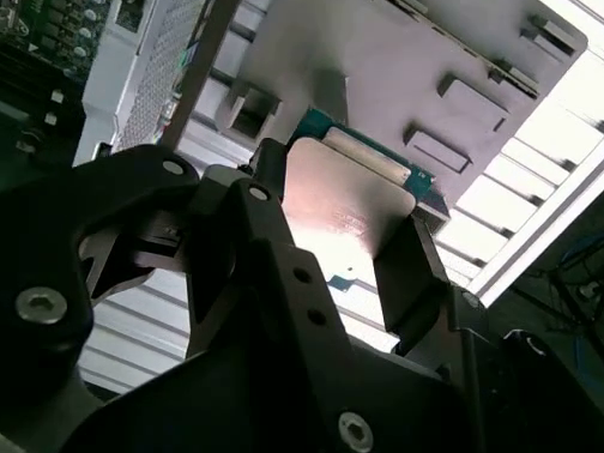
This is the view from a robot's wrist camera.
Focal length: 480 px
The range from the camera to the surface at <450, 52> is 35.8 cm.
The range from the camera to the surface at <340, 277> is 16.1 cm.
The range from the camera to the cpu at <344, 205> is 14.6 cm.
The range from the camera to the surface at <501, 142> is 39.1 cm.
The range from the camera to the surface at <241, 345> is 7.8 cm.
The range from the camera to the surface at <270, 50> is 36.5 cm.
